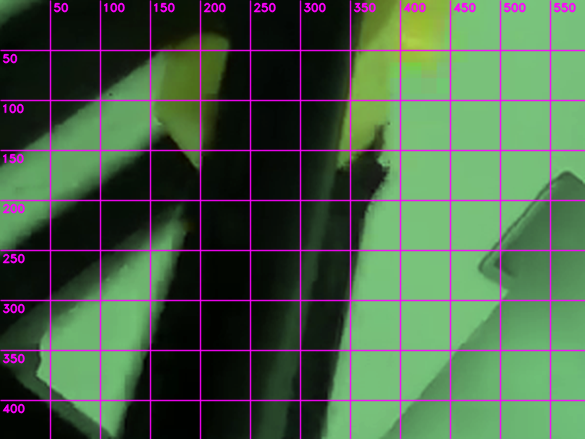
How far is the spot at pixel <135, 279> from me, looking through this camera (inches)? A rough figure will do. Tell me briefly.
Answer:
12 in from the camera.
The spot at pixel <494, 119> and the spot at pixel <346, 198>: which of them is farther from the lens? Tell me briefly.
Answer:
Farther: the spot at pixel <494, 119>
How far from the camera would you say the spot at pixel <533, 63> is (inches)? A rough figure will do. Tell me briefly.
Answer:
It's 13 in away.
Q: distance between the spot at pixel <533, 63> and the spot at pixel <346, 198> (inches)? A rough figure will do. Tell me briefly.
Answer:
Roughly 10 in.
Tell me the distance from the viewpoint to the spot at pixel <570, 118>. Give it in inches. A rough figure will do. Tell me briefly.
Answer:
It's roughly 14 in from the lens.
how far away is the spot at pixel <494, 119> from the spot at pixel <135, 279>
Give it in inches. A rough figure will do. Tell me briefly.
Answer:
Approximately 7 in.
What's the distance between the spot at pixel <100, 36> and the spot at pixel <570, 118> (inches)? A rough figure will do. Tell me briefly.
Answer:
I'd say 13 in.
